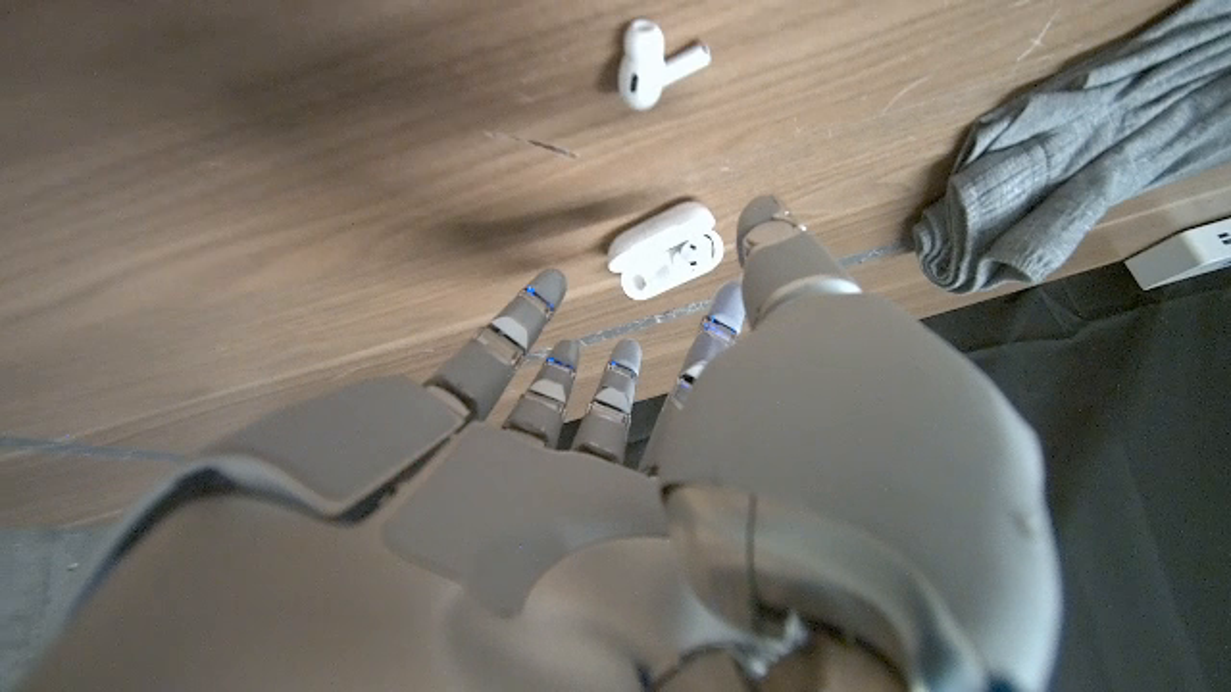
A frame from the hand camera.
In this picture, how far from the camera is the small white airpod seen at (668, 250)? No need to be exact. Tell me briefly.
It's 241 mm away.
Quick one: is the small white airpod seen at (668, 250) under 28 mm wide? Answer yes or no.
no
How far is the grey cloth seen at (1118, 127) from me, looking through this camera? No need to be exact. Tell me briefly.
About 223 mm from the camera.
